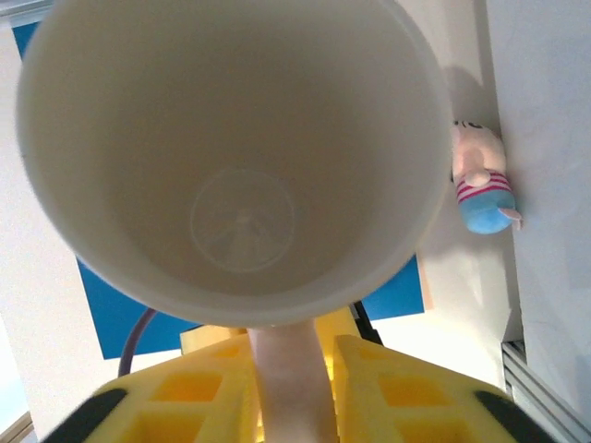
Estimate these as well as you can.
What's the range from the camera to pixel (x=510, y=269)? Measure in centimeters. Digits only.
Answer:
61.6
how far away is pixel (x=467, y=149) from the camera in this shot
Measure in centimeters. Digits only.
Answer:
49.3
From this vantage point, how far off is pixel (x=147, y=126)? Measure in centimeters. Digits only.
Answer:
9.4
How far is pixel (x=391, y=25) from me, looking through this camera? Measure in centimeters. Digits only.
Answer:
7.4
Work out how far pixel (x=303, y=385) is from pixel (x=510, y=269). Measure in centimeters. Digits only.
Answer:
65.6
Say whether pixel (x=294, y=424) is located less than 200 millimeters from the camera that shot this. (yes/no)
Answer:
yes
